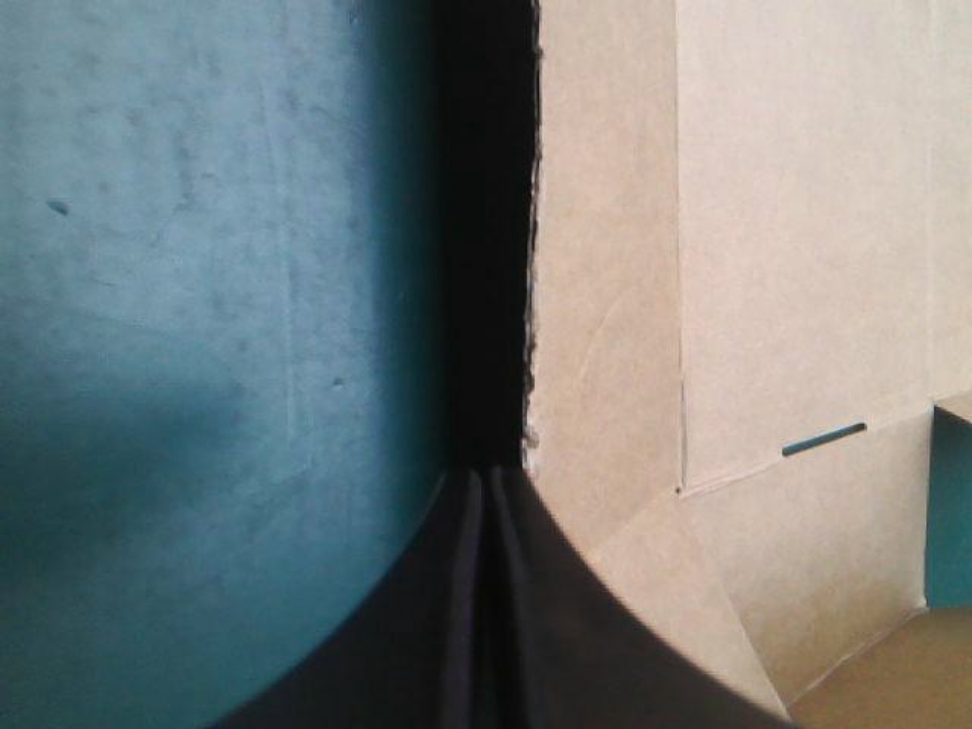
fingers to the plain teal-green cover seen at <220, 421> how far 7.7 centimeters, roughly.
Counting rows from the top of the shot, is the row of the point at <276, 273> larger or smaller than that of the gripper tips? The row number is smaller for the point at <276, 273>.
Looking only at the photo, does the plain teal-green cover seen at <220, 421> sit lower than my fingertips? No.
